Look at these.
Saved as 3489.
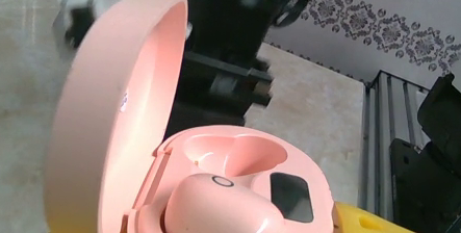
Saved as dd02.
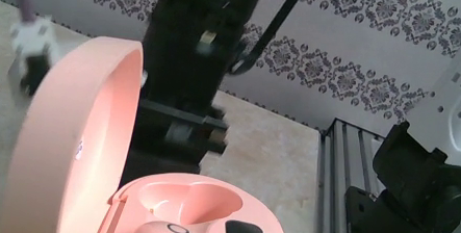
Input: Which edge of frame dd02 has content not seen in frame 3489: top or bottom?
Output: Top
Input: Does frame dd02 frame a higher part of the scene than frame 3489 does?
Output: Yes
